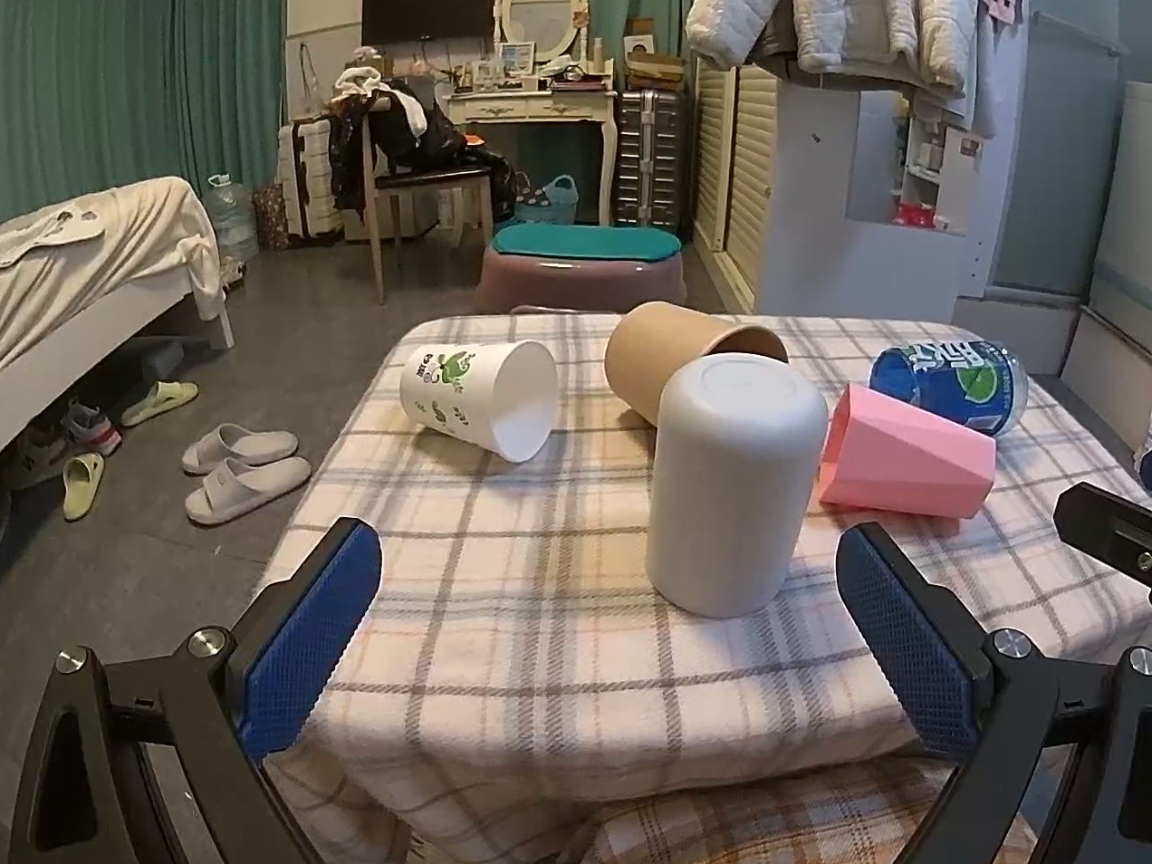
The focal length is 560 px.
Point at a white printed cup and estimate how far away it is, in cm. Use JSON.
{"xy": [482, 395], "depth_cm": 29.4}
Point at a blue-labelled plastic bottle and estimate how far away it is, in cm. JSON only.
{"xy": [954, 386], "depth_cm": 30.8}
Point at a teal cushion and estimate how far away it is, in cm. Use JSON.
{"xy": [586, 242], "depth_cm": 90.5}
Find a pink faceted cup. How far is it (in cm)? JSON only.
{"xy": [904, 454], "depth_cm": 25.9}
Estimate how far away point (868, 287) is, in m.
1.351
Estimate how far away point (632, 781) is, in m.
0.180
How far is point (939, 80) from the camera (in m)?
0.868
